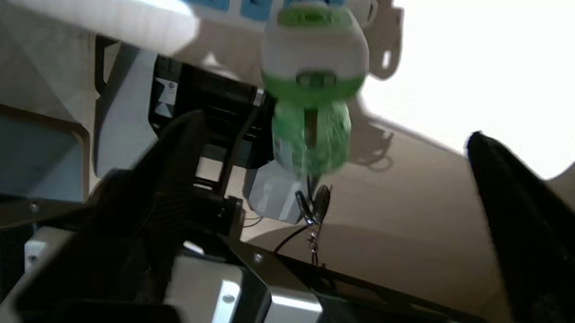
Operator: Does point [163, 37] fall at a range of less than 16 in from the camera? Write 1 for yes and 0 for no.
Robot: 1
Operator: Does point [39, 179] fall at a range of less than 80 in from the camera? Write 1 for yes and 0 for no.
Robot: 1
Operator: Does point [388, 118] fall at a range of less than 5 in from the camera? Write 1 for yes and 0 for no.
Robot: 0
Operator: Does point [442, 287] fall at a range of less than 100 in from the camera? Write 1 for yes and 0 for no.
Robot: 1
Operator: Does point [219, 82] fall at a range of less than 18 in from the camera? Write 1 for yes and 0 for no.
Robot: 0
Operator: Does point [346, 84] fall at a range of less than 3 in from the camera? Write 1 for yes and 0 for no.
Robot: 0
